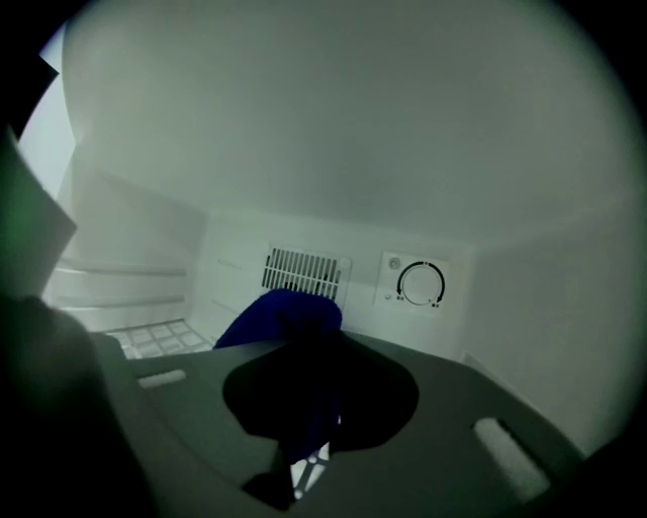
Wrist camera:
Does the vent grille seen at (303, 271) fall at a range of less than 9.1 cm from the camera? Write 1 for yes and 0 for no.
0

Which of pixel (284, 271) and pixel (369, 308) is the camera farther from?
Pixel (284, 271).

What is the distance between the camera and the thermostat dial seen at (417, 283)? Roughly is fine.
13 cm.

